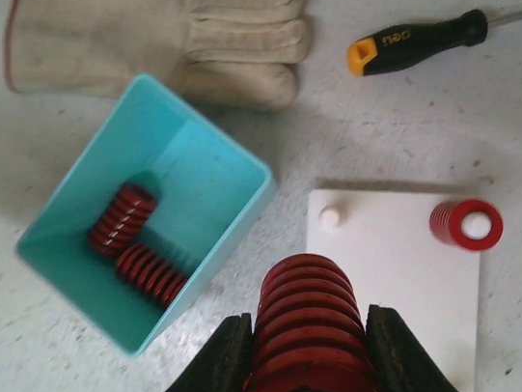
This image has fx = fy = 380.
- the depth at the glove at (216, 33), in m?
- ~0.275 m
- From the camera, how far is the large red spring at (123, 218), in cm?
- ~27.3 cm
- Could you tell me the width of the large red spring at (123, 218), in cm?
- ~2.8 cm
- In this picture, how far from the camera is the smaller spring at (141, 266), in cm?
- ~27.1 cm
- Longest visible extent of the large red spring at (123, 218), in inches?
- ~2.2 in
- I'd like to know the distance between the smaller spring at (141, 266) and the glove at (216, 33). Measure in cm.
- ~18.0 cm
